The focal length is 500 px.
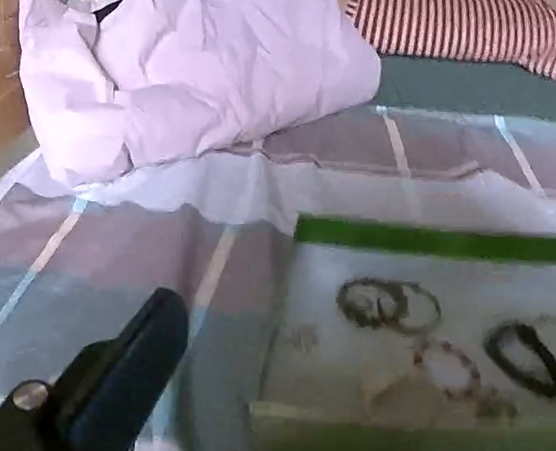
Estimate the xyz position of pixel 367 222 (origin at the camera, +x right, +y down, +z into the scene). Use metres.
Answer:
(0.079, -0.003, 0.441)

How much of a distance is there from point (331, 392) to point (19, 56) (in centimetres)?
58.6

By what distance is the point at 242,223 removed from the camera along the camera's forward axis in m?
0.550

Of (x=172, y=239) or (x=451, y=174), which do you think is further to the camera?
(x=451, y=174)

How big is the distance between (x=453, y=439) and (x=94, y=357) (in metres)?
0.261

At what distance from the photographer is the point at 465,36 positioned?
3.221 ft

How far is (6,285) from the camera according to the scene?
1.506 feet

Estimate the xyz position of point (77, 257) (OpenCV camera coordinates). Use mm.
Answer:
(-212, 39, 499)

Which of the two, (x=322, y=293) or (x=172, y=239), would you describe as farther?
(x=172, y=239)

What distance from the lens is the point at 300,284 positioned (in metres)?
0.465

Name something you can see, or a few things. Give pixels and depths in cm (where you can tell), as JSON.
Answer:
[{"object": "tray", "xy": [445, 240], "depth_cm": 43.5}, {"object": "dark bracelet", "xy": [531, 350]}, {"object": "striped plush toy", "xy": [469, 23], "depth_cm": 97.5}, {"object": "red-and-white beaded bracelet", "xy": [451, 361]}, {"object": "striped sheet", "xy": [102, 268], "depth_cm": 48.7}, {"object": "pink quilt", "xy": [193, 63], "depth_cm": 64.0}]

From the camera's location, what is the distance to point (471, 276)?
44.7cm

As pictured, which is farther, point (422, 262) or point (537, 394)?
point (422, 262)

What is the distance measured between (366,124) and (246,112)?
0.652 feet

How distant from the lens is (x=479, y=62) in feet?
3.328

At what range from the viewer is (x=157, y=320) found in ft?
0.347

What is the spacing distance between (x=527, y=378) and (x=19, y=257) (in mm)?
504

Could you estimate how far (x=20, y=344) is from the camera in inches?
15.88
